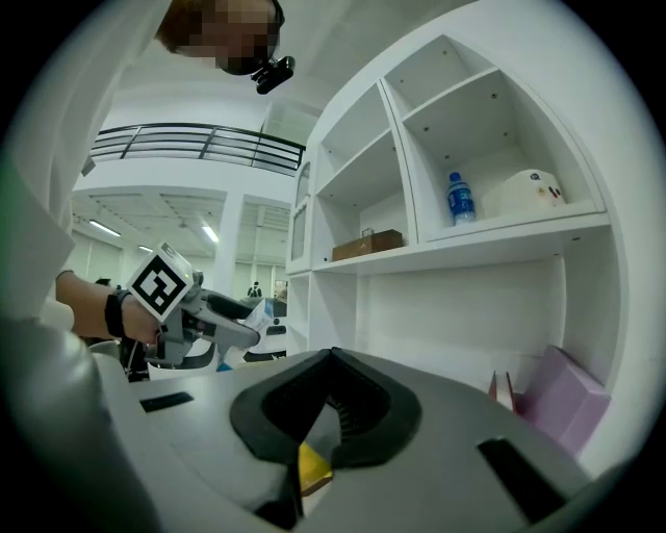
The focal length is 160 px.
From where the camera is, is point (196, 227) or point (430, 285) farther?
point (196, 227)

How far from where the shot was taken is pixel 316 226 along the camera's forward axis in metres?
0.617

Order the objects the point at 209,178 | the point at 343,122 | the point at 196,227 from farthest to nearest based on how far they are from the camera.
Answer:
1. the point at 196,227
2. the point at 209,178
3. the point at 343,122

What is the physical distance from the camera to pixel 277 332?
3.869 feet

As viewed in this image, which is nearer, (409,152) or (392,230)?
(409,152)

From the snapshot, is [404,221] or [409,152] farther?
[404,221]

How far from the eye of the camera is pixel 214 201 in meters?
2.135

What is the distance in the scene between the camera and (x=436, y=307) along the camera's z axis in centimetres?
44.3

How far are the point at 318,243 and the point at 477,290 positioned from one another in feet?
1.828

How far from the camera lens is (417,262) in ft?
1.152

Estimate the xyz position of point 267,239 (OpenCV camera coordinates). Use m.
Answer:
(-1.587, -0.671, 3.597)

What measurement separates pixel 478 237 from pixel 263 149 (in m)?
3.271

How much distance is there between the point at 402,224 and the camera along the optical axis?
1.839ft

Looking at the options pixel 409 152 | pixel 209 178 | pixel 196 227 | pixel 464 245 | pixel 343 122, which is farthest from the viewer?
pixel 196 227

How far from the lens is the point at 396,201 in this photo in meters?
0.583

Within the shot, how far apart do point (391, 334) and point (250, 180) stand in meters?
2.453

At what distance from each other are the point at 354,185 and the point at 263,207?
2.340 m

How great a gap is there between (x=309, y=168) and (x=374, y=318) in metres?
0.811

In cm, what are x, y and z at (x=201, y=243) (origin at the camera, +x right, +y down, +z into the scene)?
(-334.0, -62.1, 324.3)

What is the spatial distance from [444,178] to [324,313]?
62.3 cm

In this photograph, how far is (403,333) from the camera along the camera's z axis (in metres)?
0.536

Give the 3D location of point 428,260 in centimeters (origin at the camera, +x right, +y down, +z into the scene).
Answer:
(21.1, -1.5, 31.7)

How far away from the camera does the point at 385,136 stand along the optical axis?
0.331 metres
